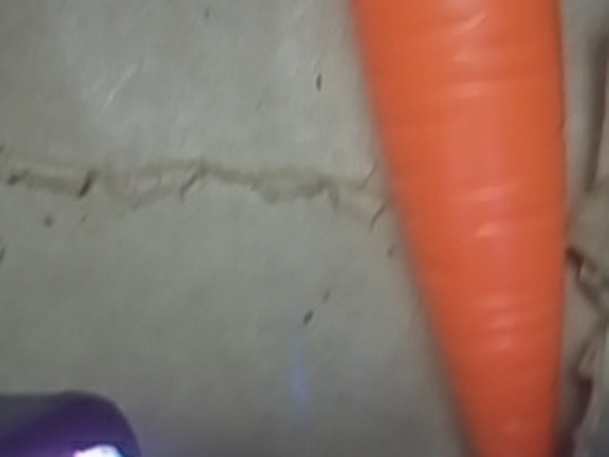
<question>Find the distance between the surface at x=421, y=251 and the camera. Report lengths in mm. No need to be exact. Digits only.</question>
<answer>98</answer>
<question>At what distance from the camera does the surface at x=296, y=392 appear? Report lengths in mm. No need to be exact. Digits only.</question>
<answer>116</answer>
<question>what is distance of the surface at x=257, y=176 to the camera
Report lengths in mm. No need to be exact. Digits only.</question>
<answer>115</answer>
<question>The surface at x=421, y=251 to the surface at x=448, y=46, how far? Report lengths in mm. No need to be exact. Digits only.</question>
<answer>27</answer>
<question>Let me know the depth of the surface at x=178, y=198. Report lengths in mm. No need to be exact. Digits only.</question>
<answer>116</answer>
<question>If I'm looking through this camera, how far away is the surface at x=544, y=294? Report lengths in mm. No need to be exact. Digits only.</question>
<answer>94</answer>
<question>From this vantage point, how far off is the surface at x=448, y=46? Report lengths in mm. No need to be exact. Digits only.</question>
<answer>88</answer>
